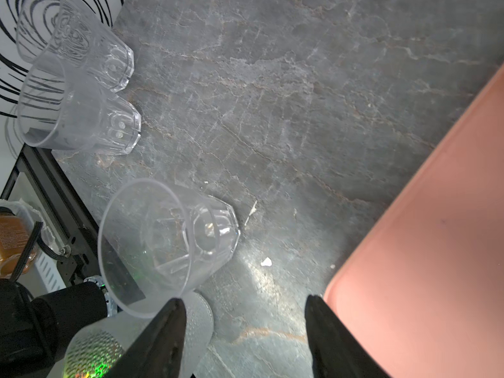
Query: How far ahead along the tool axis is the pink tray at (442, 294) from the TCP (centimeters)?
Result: 3.6 centimeters or so.
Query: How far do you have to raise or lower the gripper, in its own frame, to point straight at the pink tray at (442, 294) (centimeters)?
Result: You'd move 4.1 centimeters down.
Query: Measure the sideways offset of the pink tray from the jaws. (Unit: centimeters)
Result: Around 13.6 centimeters to the right.
